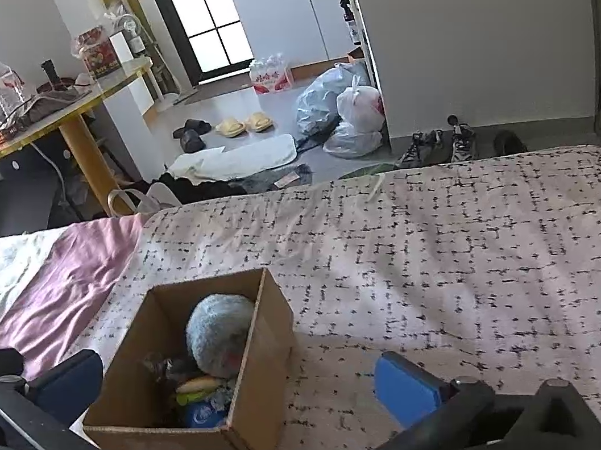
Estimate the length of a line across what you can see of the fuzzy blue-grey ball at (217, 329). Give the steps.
Physical size ≈ 8.7 cm
Opposite edges: (206, 373), (227, 294)
Size in pixels = √((227 − 206)² + (373 − 294)²) = 82 px
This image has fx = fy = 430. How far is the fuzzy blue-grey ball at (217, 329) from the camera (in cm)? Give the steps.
Depth = focal length × physical size / size in pixels = 430 × 8.7 / 82 = 45.6 cm
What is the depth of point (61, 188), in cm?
147.4
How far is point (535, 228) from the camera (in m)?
0.468
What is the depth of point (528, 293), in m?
0.413
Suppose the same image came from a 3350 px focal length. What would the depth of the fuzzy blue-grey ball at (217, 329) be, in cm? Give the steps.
Depth = focal length × physical size / size in pixels = 3350 × 8.7 / 82 = 355.4 cm
